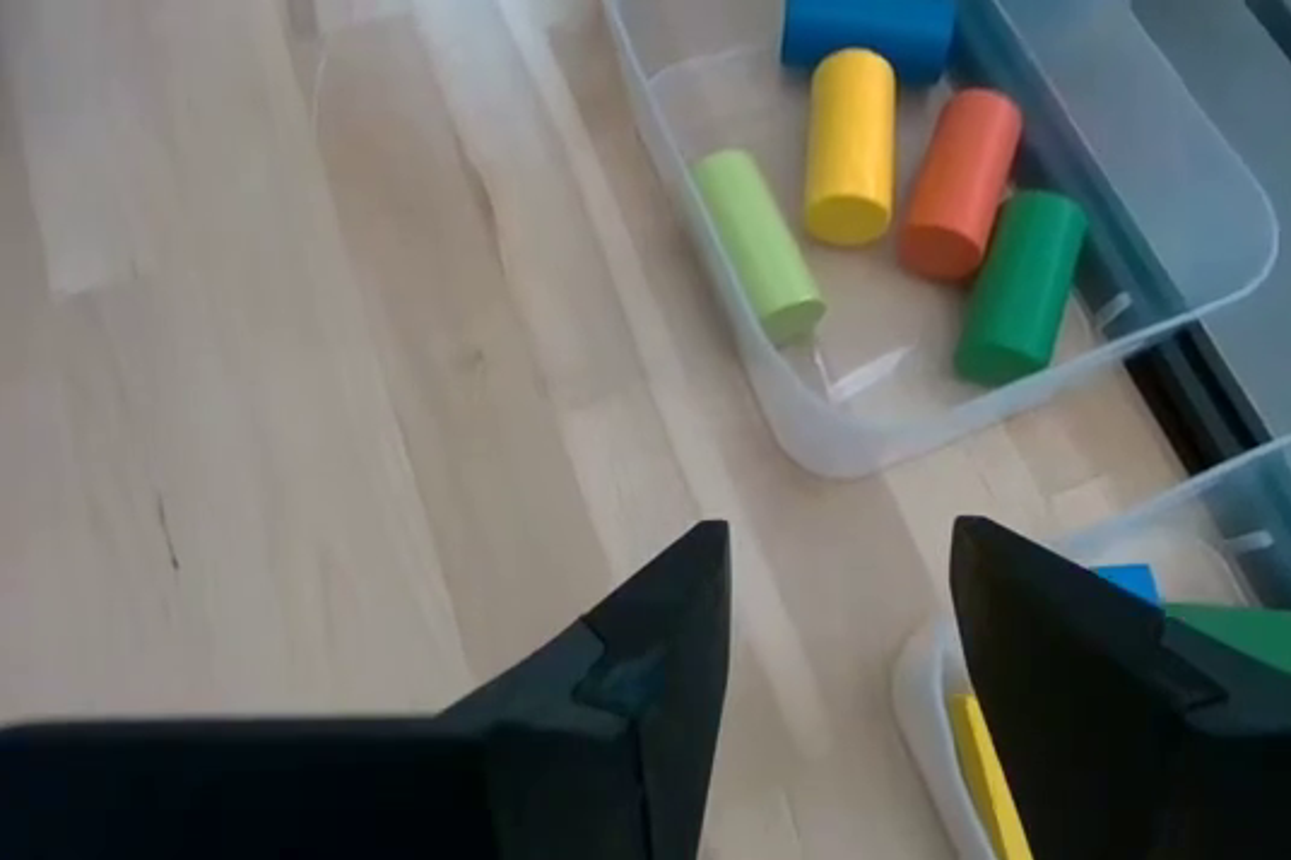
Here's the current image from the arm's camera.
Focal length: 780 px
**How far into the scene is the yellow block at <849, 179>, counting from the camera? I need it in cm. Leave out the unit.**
26.1

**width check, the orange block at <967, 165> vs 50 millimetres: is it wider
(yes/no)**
no

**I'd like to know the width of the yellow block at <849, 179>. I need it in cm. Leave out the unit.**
2.8

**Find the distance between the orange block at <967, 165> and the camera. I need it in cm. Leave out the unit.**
26.6

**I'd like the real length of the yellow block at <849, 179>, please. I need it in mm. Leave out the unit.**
70

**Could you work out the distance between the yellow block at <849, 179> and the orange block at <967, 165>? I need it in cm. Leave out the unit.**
4.2

